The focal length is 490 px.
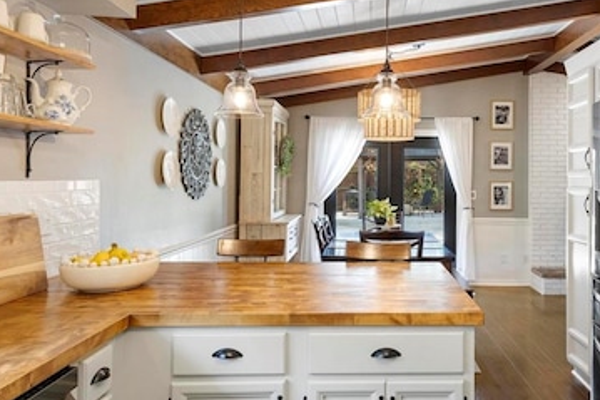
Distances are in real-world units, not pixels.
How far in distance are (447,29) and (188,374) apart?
3485 mm

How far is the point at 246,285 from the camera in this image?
2.19 meters

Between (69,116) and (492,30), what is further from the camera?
(492,30)

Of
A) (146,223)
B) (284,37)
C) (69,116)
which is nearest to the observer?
(69,116)

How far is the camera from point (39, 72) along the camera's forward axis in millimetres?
2281

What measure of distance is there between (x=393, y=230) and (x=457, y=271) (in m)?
1.64

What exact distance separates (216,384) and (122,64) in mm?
2067

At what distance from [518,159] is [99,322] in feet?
18.4

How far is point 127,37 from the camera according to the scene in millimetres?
3120

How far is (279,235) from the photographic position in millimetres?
5419

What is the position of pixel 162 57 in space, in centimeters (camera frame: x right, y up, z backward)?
(-92, 100, -355)

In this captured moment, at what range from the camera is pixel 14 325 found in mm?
1716

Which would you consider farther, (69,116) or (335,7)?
(335,7)

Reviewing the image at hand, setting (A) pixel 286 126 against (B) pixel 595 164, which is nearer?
(B) pixel 595 164

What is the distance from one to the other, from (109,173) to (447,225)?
462cm

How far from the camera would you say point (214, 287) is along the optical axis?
7.09 feet

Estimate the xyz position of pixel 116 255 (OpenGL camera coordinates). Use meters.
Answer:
(-0.72, -0.22, -2.17)

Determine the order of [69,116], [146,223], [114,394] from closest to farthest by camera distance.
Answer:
1. [114,394]
2. [69,116]
3. [146,223]

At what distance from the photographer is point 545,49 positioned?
501 cm

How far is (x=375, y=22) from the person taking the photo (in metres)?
3.92

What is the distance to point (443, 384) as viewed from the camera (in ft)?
5.48

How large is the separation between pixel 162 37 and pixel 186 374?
8.20ft

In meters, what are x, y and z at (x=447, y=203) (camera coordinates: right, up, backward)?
(2.00, -0.04, -6.38)
